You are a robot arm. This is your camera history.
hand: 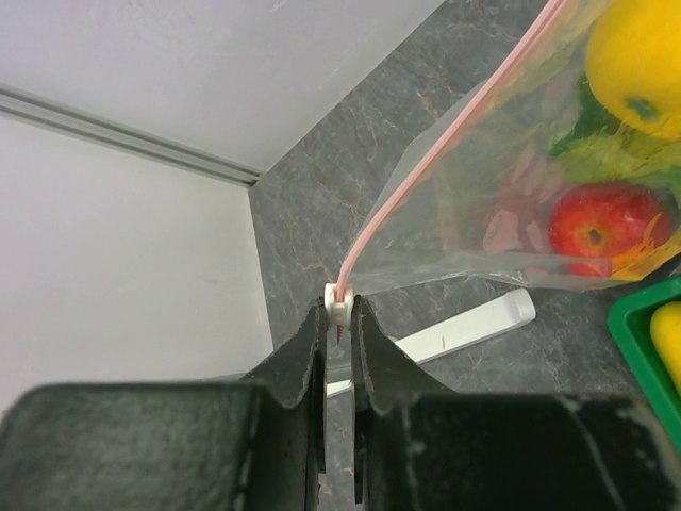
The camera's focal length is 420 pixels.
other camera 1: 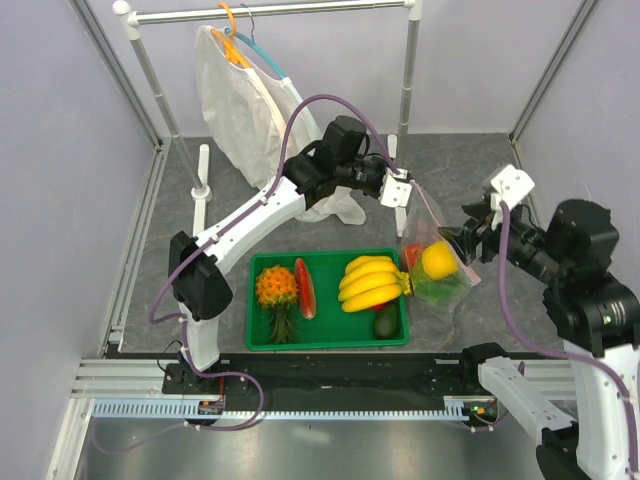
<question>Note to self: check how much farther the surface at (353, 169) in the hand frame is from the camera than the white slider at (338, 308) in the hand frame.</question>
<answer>17.4 inches.</answer>
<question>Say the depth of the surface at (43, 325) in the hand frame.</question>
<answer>18.5 inches.</answer>
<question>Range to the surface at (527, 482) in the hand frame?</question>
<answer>1.2 inches.</answer>
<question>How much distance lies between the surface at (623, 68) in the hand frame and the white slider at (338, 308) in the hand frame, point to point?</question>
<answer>5.7 inches.</answer>
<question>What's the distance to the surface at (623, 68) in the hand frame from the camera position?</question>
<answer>6.3 inches.</answer>
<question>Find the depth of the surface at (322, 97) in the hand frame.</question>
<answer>25.9 inches.</answer>
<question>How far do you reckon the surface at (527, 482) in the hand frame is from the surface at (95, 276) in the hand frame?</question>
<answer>23.8 inches.</answer>
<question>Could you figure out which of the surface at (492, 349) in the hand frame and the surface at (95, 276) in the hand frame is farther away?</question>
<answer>The surface at (95, 276) in the hand frame.</answer>
